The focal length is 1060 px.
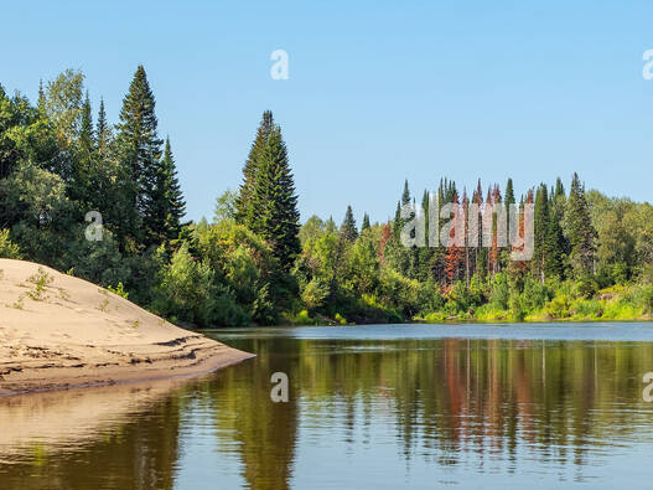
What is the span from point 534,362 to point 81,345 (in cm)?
2305

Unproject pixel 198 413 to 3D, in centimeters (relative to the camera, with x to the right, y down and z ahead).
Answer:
(-321, 435, 2785)

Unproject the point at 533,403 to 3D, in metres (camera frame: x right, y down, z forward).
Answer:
(6.07, 4.67, 30.61)

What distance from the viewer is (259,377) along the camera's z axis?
1630 inches

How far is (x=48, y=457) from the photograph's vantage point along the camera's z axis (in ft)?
64.5

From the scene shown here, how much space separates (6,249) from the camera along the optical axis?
80.3m

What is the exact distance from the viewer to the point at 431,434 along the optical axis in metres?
23.8

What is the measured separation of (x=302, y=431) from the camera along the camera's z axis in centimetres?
2451

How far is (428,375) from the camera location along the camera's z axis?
4325cm

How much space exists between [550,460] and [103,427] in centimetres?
1039

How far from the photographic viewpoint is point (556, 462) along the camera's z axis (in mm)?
19291

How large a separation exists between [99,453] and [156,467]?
6.25 feet

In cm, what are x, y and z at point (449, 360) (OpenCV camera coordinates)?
(636, 597, 5445)

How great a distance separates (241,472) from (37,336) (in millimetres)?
19220

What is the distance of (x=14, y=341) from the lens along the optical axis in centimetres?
3451

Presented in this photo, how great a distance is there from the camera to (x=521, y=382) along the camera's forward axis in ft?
127
